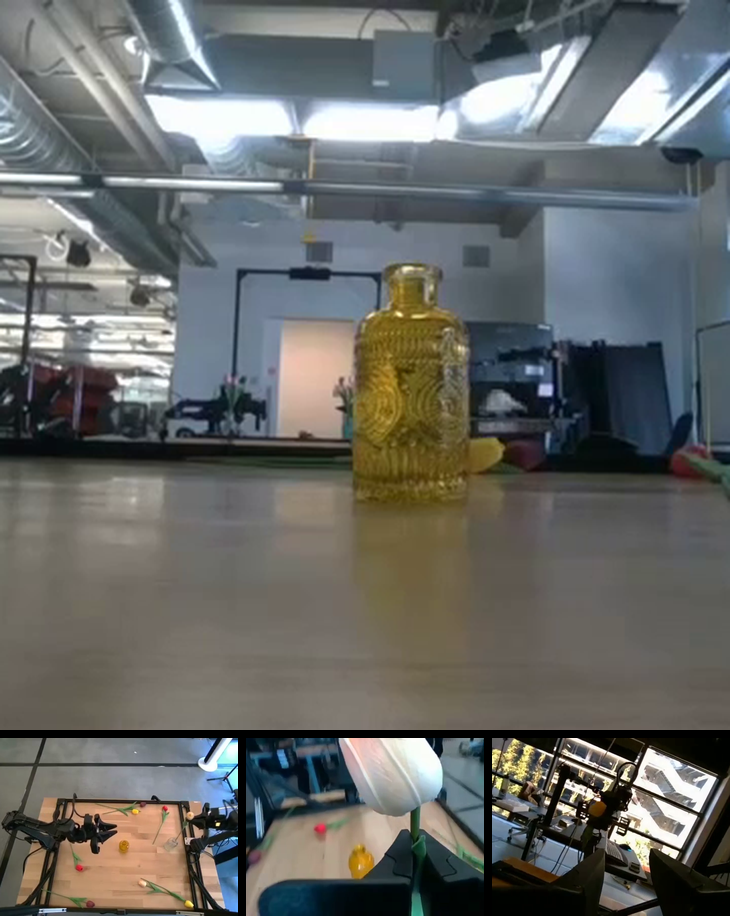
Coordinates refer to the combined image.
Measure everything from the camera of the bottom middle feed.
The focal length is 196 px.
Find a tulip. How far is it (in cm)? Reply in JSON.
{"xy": [391, 761], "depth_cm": 7.8}
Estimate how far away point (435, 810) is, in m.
0.836
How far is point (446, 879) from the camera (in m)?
0.059
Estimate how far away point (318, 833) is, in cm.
75.3
